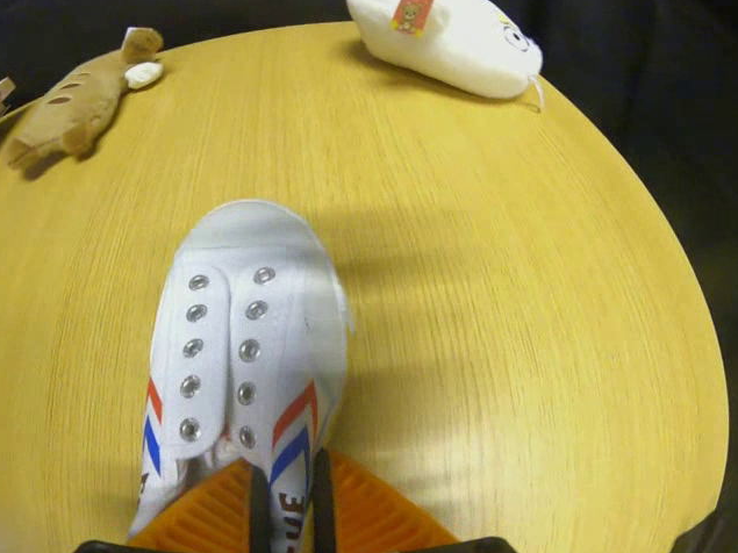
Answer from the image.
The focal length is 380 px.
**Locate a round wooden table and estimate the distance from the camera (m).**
(530,317), 0.199 m

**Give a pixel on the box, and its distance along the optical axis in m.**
No box in view, so I can't say.

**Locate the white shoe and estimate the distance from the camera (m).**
(245,340), 0.139 m

